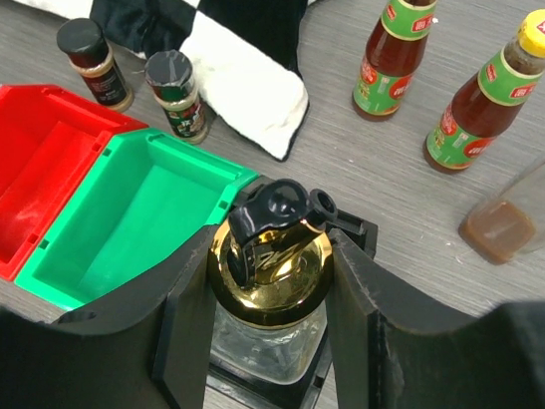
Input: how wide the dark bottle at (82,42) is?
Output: Roughly 3.7 centimeters.
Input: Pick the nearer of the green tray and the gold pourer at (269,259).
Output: The gold pourer.
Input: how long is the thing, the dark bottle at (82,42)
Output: Roughly 10.6 centimeters.
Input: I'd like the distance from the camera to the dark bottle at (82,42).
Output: Roughly 37.7 centimeters.
